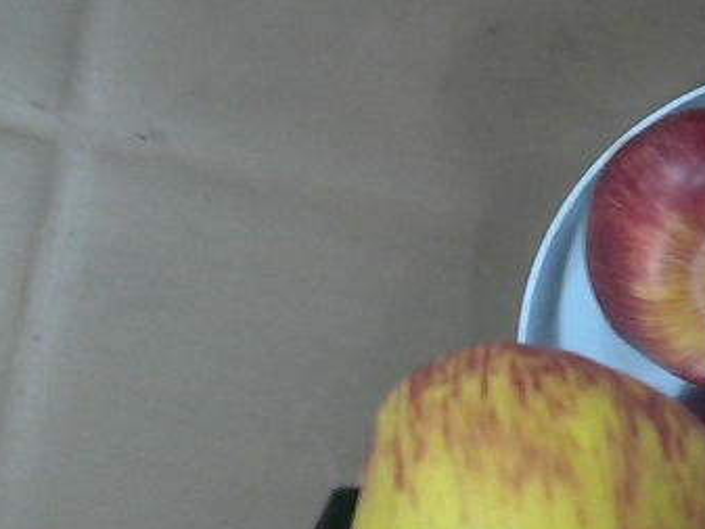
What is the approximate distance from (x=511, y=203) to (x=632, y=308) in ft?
0.236

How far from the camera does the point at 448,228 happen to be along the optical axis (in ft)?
1.060

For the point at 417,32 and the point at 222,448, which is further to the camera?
the point at 222,448

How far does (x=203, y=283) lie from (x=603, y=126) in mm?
143

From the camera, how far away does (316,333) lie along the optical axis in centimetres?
33.8

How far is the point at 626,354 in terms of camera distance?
32.3 cm

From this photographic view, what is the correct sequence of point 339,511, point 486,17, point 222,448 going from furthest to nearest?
point 222,448 → point 486,17 → point 339,511

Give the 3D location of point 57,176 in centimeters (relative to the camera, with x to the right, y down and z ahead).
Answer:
(-9.6, -2.9, 33.1)

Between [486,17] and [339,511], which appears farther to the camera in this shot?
[486,17]

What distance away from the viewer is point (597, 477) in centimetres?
11.4

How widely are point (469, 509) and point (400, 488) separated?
0.011 metres

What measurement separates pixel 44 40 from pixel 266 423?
5.77 inches

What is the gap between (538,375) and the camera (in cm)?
12.9

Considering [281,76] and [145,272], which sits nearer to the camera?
[281,76]

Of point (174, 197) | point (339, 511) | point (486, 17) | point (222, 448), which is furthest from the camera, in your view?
point (222, 448)

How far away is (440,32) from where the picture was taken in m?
0.306

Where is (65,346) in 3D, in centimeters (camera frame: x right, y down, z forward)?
(-9.6, 2.7, 34.7)

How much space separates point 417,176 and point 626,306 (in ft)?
0.292

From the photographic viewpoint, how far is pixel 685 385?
1.035 ft

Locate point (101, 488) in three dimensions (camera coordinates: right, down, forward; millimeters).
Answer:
(-87, 78, 360)

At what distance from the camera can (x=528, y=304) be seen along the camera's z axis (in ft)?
1.009

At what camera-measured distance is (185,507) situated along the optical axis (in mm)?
359
